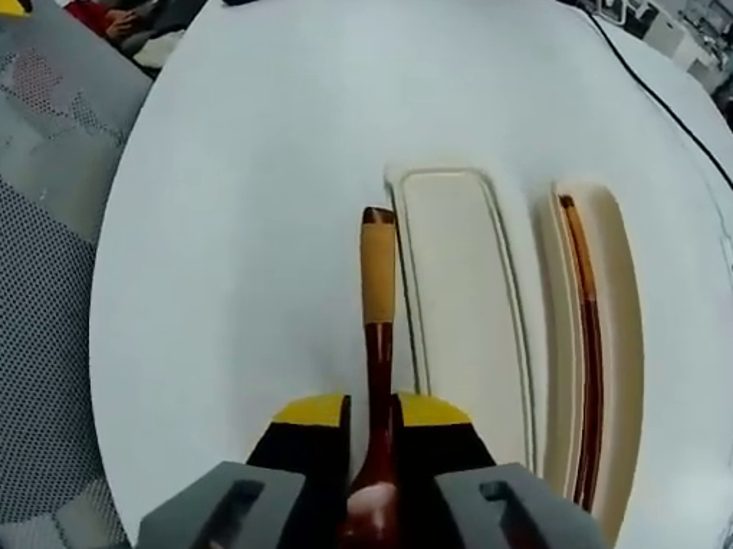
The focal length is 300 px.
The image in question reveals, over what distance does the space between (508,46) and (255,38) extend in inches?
9.33

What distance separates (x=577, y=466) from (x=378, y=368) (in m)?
0.11

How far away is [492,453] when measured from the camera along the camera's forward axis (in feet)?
0.39

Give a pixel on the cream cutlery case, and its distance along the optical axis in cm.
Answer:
(463, 312), 13.7 cm

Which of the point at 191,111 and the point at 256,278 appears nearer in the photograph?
the point at 256,278

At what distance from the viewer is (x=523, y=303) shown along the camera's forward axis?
0.452ft

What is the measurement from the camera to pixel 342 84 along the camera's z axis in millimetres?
179

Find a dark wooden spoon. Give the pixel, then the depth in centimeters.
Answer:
(377, 355), 12.7 centimeters

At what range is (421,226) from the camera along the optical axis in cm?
14.9

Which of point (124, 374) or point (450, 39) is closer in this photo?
point (124, 374)

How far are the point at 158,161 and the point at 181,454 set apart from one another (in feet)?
0.60

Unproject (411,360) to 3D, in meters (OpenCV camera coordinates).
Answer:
(0.020, 0.038, 0.131)

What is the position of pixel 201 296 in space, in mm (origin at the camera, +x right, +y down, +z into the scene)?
(-83, 12, 137)

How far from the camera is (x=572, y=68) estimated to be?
203mm

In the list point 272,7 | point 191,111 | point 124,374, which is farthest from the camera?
point 272,7

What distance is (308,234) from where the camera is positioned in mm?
147

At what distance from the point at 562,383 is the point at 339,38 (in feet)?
0.95

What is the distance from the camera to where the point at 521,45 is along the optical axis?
20.7cm

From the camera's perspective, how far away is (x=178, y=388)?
0.12m
